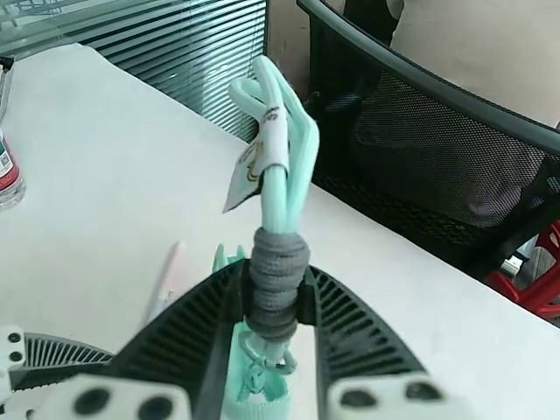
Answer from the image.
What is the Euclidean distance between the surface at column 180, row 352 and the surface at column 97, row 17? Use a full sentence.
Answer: The Euclidean distance from the surface at column 180, row 352 to the surface at column 97, row 17 measures 0.873 meters.
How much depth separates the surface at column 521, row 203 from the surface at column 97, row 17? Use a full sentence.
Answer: With the surface at column 521, row 203 set to zero depth, the surface at column 97, row 17 sits at 0.153 meters.
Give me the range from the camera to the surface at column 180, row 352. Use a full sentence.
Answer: Measured from the camera, the surface at column 180, row 352 is 0.092 meters away.
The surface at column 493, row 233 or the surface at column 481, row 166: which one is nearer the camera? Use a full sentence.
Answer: Comparing the surface at column 493, row 233 and the surface at column 481, row 166, the smaller distance from the camera belongs to the surface at column 481, row 166.
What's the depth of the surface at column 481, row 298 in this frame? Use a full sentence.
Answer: From the lens, the surface at column 481, row 298 is about 0.514 meters away.
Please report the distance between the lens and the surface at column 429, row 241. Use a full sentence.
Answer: The surface at column 429, row 241 appears at a camera distance of 0.748 meters.
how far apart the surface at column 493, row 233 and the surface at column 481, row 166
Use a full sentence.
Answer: Measured point to point, the surface at column 493, row 233 and the surface at column 481, row 166 are 0.160 meters apart.
